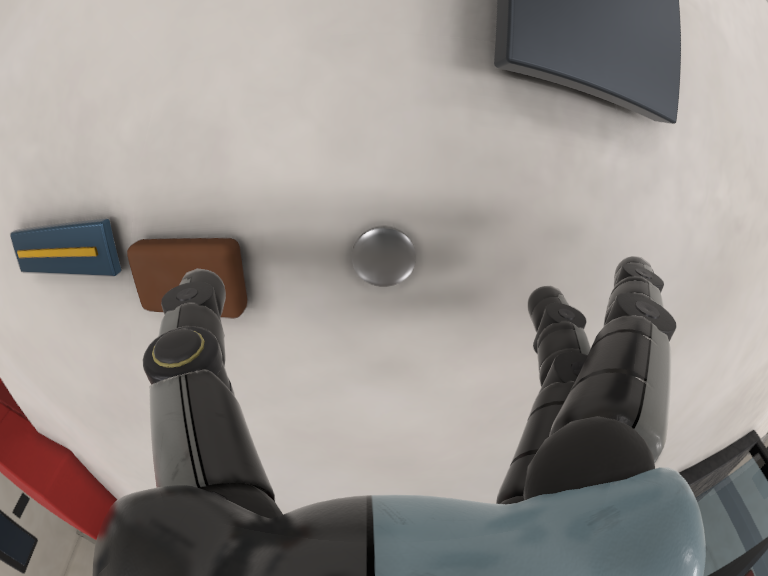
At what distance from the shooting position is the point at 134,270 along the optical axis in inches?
7.86

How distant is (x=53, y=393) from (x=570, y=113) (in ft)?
2.548

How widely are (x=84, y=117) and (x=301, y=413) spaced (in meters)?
0.348

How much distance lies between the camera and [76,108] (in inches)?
6.01

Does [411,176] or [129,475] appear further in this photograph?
[129,475]

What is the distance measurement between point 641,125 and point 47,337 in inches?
27.39

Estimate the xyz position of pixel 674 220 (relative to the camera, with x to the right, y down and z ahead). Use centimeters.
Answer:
(26.9, -6.2, 21.0)

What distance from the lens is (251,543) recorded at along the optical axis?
2.7 centimetres

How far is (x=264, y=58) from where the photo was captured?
0.159 metres

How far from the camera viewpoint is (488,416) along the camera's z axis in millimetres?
316

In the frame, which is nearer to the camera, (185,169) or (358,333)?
(185,169)

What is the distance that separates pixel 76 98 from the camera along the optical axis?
14.8 cm

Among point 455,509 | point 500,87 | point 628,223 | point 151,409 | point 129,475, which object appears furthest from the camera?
point 129,475

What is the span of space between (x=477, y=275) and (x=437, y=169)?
0.277 feet

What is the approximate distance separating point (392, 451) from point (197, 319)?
302mm

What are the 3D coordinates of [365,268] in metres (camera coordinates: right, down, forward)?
(-0.013, -0.014, 0.225)

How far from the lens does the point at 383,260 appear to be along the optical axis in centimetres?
22.2

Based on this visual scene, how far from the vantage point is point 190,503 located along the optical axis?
0.114 ft

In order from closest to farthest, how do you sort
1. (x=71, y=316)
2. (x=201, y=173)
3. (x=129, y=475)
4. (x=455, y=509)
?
1. (x=455, y=509)
2. (x=201, y=173)
3. (x=71, y=316)
4. (x=129, y=475)

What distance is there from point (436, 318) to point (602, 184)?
171mm

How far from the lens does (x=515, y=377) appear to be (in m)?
0.289

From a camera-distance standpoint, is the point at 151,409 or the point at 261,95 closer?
the point at 151,409

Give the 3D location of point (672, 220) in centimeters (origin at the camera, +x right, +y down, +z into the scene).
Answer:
(26.6, -6.2, 21.0)
